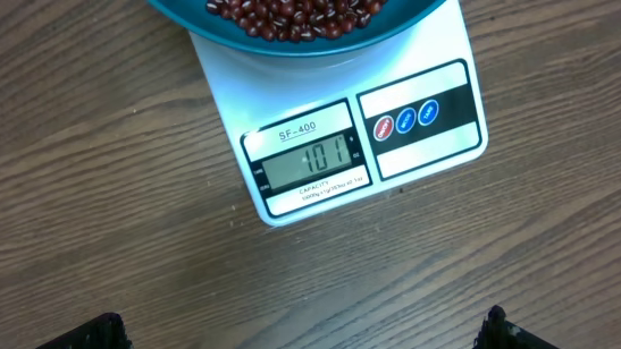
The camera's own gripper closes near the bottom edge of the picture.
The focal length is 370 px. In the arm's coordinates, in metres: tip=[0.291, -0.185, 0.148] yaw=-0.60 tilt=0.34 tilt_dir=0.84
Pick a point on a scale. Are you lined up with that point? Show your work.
Scale: at (351, 122)
Spot straight below the gripper: (297, 226)
Error right in the image ≈ 0.031 m
Error up in the image ≈ 0.067 m
Image right, in the arm's axes = (cos(yaw), sin(yaw)) = (cos(-0.60), sin(-0.60)) = (0.825, -0.565)
Image up, in the arm's axes = (-sin(yaw), cos(yaw)) = (0.565, 0.825)
Move = error right · image right + error up · image up = 0.031 · (0.825, -0.565) + 0.067 · (0.565, 0.825) = (0.063, 0.038) m
Target = tip + move = (0.291, -0.185) + (0.063, 0.038) = (0.354, -0.147) m
Length of the move = √(0.063² + 0.038²) = 0.074 m
Lined up (within 0.02 m)? 0.074 ≥ 0.02, so no
